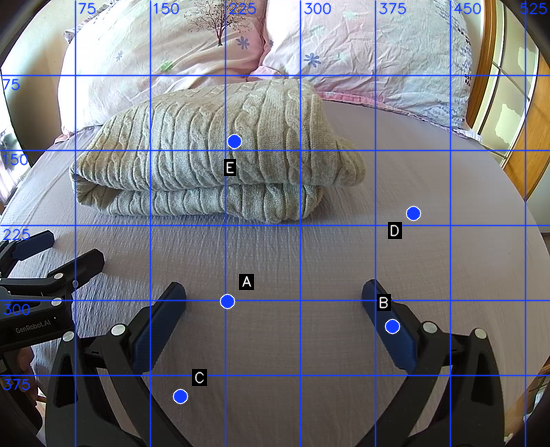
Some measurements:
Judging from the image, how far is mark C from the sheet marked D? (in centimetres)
Roughly 23.4 centimeters
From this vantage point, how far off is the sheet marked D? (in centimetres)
Roughly 17.7 centimeters
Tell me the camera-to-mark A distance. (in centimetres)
Roughly 12.1 centimeters
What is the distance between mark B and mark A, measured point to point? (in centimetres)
Roughly 9.3 centimeters
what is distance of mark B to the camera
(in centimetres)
Roughly 7.9 centimeters
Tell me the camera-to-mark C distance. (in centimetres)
Roughly 7.9 centimeters
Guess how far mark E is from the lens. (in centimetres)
Roughly 11.0 centimeters
